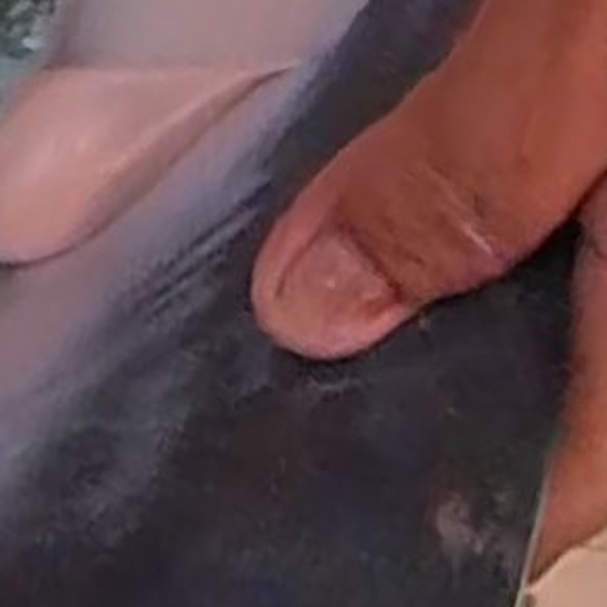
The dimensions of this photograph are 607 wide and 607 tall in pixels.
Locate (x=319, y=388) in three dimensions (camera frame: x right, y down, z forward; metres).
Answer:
(0.002, 0.011, 0.195)

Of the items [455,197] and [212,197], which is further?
[212,197]

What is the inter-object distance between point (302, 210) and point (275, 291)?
0.035 feet

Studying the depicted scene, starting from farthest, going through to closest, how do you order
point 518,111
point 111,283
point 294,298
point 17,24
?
point 17,24, point 111,283, point 294,298, point 518,111

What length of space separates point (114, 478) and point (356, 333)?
3.8cm

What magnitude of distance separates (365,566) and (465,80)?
5.9 centimetres

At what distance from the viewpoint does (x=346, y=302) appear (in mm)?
189

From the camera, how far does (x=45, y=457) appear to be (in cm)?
20.5

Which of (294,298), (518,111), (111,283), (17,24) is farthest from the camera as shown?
(17,24)

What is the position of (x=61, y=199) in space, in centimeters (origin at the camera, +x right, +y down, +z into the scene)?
(-3.5, -1.5, 21.7)

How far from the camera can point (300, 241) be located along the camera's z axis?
0.616ft

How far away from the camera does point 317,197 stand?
18.8 cm

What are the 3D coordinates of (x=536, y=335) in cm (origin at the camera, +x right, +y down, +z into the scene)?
(2.7, 0.4, 17.9)

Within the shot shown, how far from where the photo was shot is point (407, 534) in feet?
0.598

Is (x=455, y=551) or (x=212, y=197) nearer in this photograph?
(x=455, y=551)

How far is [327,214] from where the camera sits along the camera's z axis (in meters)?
0.185

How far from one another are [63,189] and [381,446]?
0.063 m

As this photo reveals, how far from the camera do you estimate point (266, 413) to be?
19.7cm

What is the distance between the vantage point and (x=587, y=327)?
17.4 cm

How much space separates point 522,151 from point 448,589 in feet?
0.164

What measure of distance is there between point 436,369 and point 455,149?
0.030 m

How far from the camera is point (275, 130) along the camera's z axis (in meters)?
0.216
